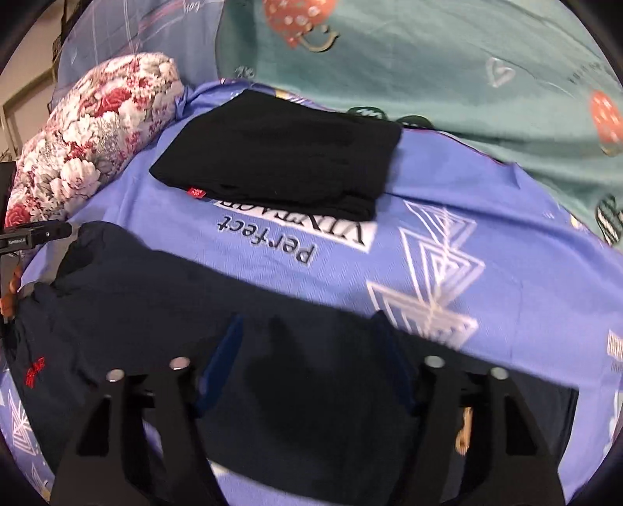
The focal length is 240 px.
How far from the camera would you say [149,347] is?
143 millimetres

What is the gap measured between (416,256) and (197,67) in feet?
1.765

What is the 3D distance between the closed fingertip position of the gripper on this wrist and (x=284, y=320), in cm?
4.3

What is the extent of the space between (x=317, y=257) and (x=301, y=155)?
0.106 m

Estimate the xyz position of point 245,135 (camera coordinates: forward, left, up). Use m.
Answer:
(0.267, 0.078, 0.149)

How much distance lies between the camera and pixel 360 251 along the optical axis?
212mm

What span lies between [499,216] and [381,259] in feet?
0.582

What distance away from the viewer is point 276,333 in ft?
0.526

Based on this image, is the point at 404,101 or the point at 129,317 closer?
the point at 129,317

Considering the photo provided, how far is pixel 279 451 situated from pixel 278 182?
0.224 metres

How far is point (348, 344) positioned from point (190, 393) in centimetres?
11.5

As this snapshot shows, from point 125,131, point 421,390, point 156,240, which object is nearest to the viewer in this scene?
point 421,390

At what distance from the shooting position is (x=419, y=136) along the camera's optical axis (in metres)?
0.301

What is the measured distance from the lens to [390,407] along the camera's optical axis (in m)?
0.128

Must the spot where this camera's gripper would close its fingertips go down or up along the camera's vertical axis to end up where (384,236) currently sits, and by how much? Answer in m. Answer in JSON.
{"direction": "up", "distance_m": 0.054}

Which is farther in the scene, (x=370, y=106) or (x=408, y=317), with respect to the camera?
(x=370, y=106)

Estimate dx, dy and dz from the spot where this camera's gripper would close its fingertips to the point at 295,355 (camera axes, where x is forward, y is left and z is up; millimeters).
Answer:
(22, 10, -32)

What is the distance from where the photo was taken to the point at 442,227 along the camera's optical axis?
223 millimetres

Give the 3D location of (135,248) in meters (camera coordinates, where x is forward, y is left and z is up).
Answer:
(0.187, 0.166, 0.006)

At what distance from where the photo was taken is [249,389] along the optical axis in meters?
0.137

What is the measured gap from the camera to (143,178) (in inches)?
11.38

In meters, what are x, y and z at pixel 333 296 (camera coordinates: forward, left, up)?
(0.198, -0.021, -0.035)

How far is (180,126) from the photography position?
1.203 ft

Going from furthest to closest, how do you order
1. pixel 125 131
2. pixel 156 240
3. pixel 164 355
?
pixel 125 131 > pixel 156 240 > pixel 164 355

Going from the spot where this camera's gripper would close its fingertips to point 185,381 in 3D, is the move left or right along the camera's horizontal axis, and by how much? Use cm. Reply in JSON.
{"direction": "left", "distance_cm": 4.5}

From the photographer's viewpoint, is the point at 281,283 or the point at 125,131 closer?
the point at 281,283

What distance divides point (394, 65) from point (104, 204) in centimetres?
51.4
